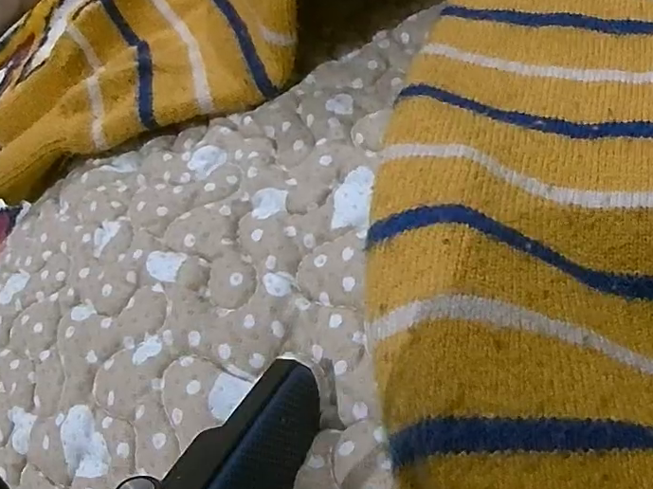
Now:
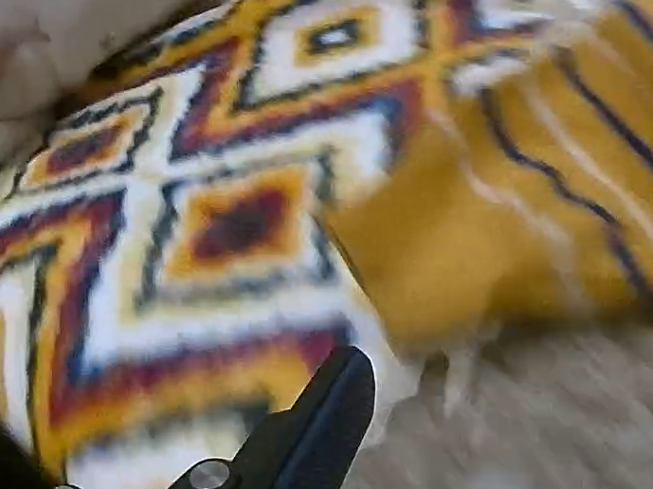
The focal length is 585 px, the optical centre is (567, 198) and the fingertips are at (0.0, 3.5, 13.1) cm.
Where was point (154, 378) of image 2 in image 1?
out of view
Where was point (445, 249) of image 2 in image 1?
[42, 121]
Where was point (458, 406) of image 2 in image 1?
[17, 233]
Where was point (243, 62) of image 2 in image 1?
[33, 50]
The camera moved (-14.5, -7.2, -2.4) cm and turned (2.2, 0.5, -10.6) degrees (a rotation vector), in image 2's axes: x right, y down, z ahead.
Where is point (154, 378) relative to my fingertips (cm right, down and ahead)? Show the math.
Match in image 1: out of view, so can't triangulate
Depth: about 14.9 cm
Right of the camera: about -13.4 cm
Down from the camera: about 5.9 cm
From the fingertips = (right, down, depth) - fingertips = (-13.4, 5.9, 14.9) - (0.0, 3.5, 13.1) = (-13.4, 2.4, 1.8) cm
Between the fingers? no
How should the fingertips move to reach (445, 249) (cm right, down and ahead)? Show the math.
Match in image 1: (42, 121)
Lens distortion: too large to triangulate
Depth: about 16.8 cm
Right of the camera = (x - centre x) * depth / focal length = (445 - 567) * 16.8 / 585 = -3.5 cm
Down from the camera = (y - centre y) * depth / focal length = (249 - 198) * 16.8 / 585 = 1.5 cm
From the fingertips = (right, down, depth) - fingertips = (-3.5, 1.5, 16.8) - (0.0, 3.5, 13.1) = (-3.5, -2.0, 3.7) cm
Between the fingers? no
